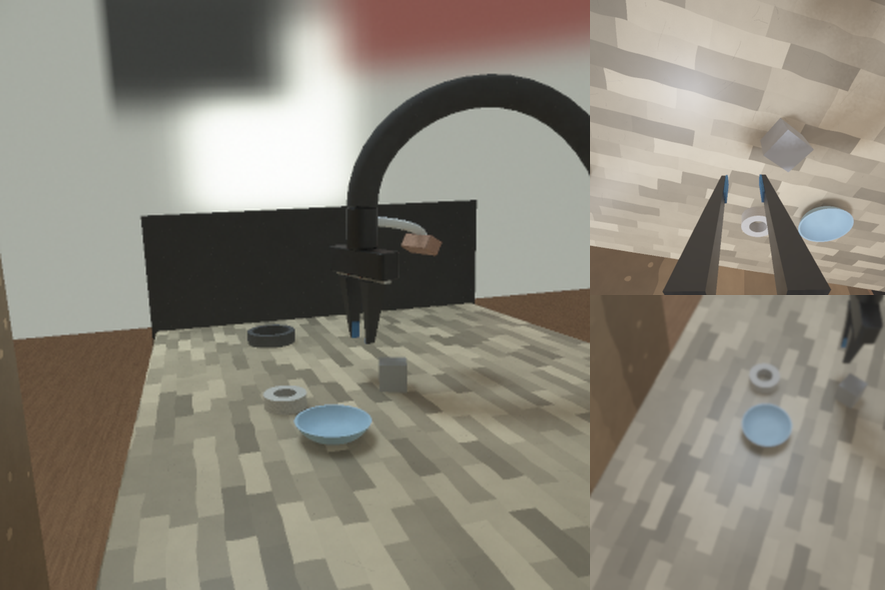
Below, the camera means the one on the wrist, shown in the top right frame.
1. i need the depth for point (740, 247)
13.3 in
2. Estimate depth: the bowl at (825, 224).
11.1 in
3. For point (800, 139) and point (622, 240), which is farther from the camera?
point (622, 240)
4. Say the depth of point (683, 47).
6.4 in
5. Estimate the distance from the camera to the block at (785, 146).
6.6 in
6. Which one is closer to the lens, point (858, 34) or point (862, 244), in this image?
point (858, 34)
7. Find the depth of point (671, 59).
6.6 in
